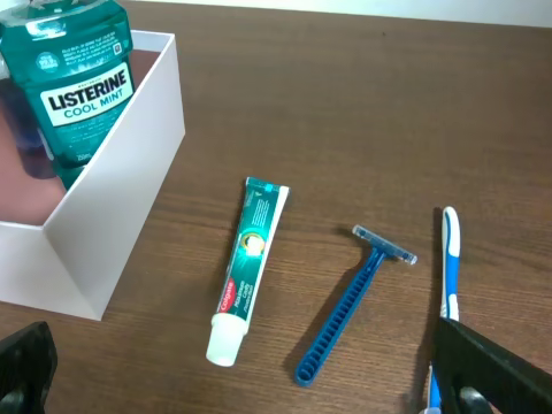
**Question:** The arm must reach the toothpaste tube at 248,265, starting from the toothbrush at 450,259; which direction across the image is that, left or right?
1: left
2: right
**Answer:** 1

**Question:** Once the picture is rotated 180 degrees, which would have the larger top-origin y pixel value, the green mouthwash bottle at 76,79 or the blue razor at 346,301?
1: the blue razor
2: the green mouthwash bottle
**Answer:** 2

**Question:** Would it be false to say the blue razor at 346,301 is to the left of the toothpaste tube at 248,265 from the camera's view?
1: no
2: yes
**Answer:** 2

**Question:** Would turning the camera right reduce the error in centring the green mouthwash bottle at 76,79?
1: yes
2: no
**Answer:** 2

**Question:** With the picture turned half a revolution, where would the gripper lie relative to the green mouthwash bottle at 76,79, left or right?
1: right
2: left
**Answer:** 2

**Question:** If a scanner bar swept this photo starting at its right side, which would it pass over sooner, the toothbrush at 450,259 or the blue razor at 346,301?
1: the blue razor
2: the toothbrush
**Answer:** 2

